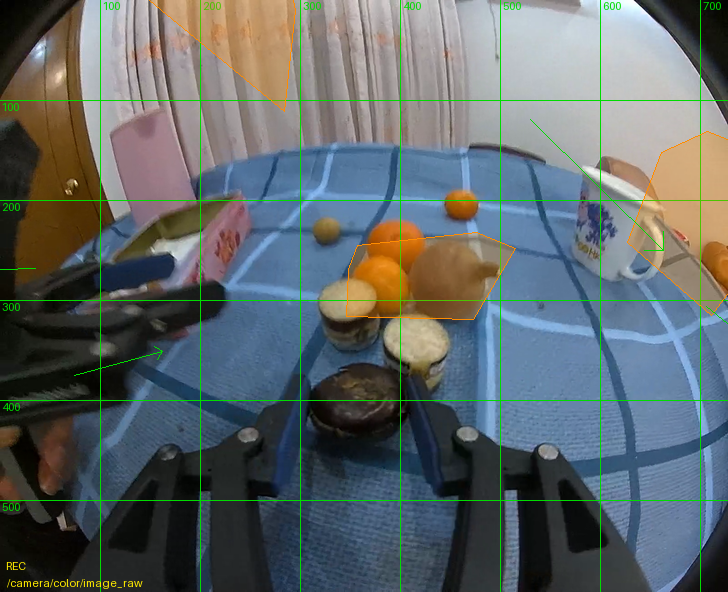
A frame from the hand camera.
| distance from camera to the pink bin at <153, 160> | 34 cm |
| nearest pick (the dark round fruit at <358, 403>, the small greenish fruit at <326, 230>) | the dark round fruit |
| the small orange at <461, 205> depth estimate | 28 cm |
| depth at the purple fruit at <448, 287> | 15 cm |
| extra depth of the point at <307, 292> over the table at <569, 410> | 10 cm |
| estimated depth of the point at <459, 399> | 13 cm |
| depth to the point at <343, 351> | 17 cm |
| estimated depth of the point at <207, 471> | 6 cm |
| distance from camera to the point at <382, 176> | 37 cm |
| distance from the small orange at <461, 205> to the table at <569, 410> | 24 cm |
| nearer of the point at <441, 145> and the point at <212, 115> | the point at <212, 115> |
